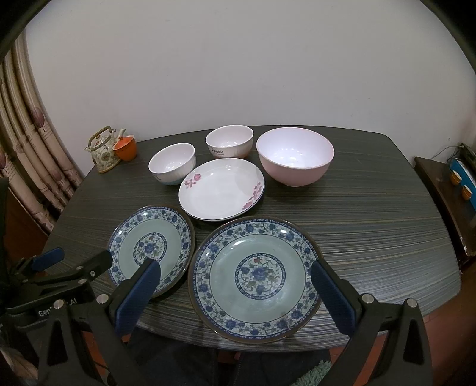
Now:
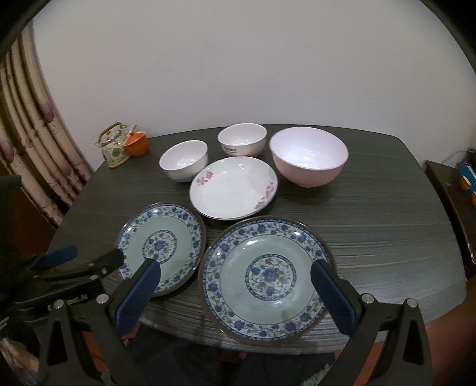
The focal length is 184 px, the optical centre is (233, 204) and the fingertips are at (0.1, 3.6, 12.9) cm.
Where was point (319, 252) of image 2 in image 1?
[308, 250]
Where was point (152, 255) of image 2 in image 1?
[143, 258]
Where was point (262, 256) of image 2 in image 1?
[251, 255]
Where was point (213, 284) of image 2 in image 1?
[203, 284]
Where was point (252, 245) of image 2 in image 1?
[240, 245]
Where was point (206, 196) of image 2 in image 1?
[194, 198]
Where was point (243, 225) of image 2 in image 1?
[232, 225]
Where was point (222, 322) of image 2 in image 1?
[213, 322]
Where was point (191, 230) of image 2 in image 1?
[180, 232]
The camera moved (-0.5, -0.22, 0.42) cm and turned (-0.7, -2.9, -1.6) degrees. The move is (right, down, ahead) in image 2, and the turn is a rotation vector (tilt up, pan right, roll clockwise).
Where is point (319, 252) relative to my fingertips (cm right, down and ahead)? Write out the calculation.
In image 1: (308, 250)
Lens distortion: too large to triangulate
Depth ≈ 24.6 cm
Right of the camera ≈ 12.9 cm
Down from the camera ≈ 7.3 cm
Offset = (right, down, depth) - fingertips = (12.9, 7.3, 24.6) - (0.1, 3.6, 12.9) = (12.8, 3.7, 11.7) cm
Is that point where the fingertips would close? no
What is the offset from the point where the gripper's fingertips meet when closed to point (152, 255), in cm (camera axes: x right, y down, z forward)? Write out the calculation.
In image 1: (143, 258)
Lens distortion: too large to triangulate
Depth ≈ 29.8 cm
Right of the camera ≈ -14.4 cm
Down from the camera ≈ 9.2 cm
Offset = (right, down, depth) - fingertips = (-14.4, 9.2, 29.8) - (0.1, 3.6, 12.9) = (-14.5, 5.6, 16.9) cm
Is that point where the fingertips would close? no
